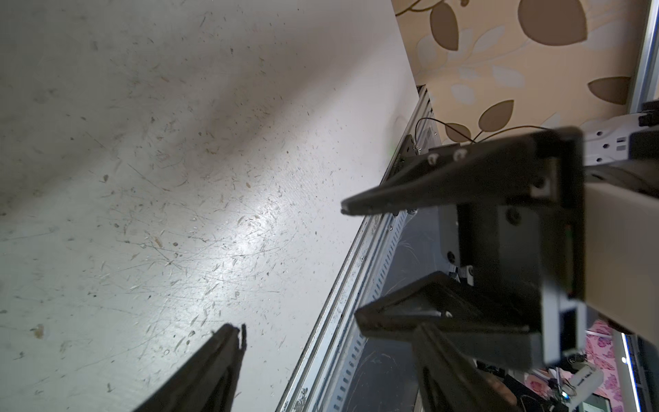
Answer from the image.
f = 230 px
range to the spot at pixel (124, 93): 0.172m
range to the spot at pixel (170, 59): 0.194m
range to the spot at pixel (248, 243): 0.244m
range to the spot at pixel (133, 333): 0.174m
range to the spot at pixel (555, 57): 0.510m
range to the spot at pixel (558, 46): 0.496m
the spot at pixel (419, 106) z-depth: 0.617m
